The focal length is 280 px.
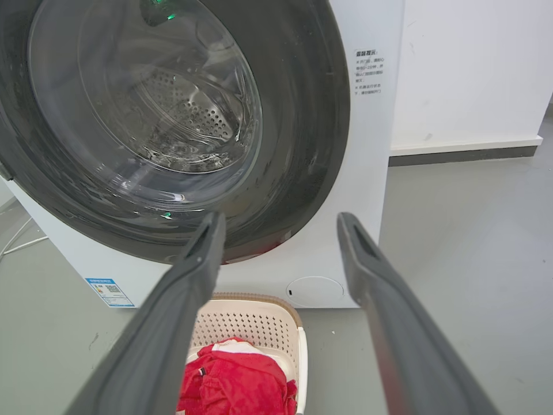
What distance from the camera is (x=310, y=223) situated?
46.4 cm

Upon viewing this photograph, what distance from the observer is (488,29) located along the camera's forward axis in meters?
0.772

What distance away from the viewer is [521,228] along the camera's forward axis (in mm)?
739

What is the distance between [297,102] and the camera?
0.301 m

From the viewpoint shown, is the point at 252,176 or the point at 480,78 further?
the point at 480,78

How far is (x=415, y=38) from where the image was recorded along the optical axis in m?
0.803

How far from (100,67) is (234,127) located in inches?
7.56

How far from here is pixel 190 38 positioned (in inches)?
13.06

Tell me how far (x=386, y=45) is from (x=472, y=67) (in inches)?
29.77

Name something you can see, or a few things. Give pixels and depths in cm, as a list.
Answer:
- basket (249, 319): 55.0 cm

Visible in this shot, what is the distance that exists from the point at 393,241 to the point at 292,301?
1.134ft

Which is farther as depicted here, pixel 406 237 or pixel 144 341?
pixel 406 237

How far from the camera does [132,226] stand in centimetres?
46.7

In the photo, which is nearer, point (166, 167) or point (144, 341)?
point (144, 341)

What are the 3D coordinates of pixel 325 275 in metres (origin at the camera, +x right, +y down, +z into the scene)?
(0.092, 0.129, 0.546)

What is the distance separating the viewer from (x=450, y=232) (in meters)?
0.772

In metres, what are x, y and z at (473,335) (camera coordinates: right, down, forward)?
(0.390, 0.254, 0.554)

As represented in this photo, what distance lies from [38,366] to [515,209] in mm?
1301
